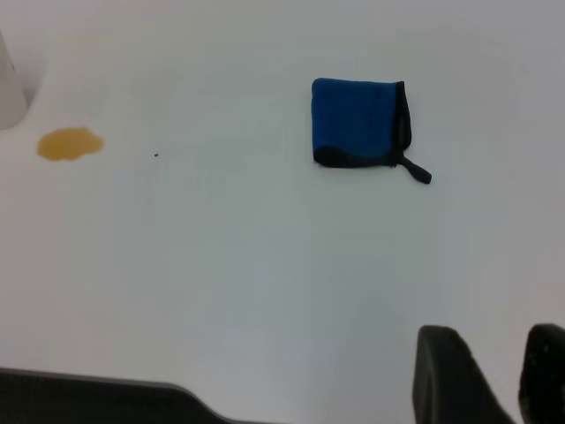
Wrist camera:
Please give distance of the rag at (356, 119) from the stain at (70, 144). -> ~12.5 inches
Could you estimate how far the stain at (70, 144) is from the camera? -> 23.4 inches from the camera.
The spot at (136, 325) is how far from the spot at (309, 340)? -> Roughly 6.2 inches.
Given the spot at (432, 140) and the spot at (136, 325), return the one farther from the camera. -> The farther one is the spot at (432, 140).
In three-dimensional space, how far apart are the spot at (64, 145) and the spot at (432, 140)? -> Just about 16.1 inches.
